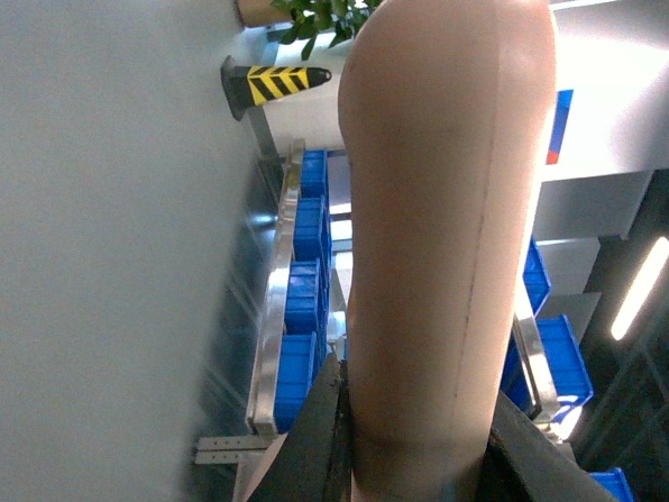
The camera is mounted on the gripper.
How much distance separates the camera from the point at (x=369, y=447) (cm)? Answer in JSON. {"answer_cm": 8}
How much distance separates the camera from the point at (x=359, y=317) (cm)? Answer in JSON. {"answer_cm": 7}
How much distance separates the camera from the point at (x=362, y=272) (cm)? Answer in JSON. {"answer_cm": 7}
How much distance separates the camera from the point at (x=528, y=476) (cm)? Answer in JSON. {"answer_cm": 6}
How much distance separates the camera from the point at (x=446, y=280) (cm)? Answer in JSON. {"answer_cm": 6}
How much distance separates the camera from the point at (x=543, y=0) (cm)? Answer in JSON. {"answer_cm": 6}
